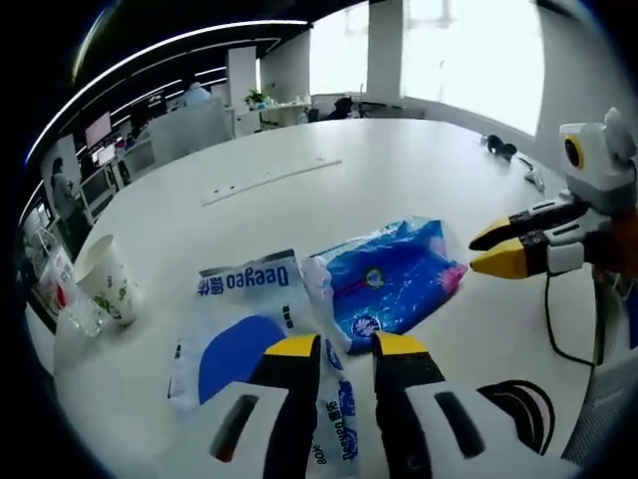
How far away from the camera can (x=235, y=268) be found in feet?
0.57

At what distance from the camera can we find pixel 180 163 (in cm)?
57.0

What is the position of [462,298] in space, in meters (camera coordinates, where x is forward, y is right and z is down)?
(0.172, 0.117, 0.050)

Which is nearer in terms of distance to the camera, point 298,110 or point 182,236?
point 182,236

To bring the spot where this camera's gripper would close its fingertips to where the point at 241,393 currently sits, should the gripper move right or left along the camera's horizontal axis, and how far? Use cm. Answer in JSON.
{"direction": "left", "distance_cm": 3.2}

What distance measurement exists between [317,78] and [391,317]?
448.7cm

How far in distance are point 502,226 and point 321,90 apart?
14.104ft

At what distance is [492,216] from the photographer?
0.28 meters

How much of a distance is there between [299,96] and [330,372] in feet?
12.53

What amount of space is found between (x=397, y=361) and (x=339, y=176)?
0.34 m

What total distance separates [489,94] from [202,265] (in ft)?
8.20

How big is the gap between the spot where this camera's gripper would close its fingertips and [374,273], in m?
0.06

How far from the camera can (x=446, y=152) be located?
562 millimetres

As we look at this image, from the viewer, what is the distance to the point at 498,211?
299 millimetres

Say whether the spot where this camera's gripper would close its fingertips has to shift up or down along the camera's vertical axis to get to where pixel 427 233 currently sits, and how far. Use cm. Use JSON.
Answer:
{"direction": "up", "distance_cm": 6.3}

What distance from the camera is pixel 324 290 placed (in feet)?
0.46

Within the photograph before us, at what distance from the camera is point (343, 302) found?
15.7 centimetres

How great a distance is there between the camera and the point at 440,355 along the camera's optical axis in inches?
5.26

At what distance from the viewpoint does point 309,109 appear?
2.30 metres

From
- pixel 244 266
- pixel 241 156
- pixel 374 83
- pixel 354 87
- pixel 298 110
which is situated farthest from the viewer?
pixel 298 110

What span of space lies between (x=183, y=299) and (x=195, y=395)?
0.11 metres

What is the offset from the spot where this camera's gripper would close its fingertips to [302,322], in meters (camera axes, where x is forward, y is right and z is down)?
(0.027, -0.025, 0.008)

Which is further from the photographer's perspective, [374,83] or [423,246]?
[374,83]

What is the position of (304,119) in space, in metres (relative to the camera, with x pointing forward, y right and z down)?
(2.150, -0.407, -1.495)

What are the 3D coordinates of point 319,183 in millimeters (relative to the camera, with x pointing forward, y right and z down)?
(349, -33, -107)

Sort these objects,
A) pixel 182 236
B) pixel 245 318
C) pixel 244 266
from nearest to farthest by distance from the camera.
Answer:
pixel 245 318
pixel 244 266
pixel 182 236

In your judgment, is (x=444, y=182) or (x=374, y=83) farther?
(x=374, y=83)
